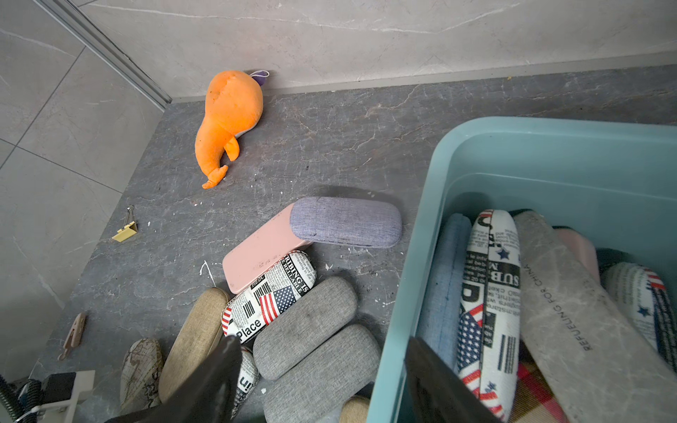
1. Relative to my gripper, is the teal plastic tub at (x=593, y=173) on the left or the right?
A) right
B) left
A
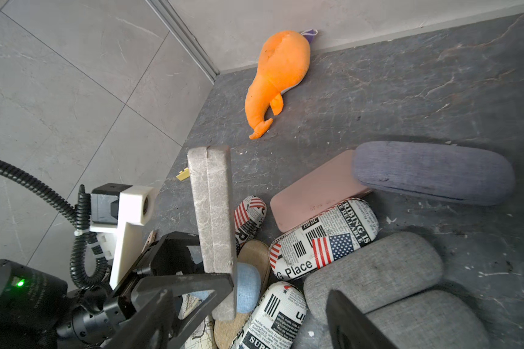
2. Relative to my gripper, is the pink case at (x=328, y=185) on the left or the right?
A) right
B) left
A
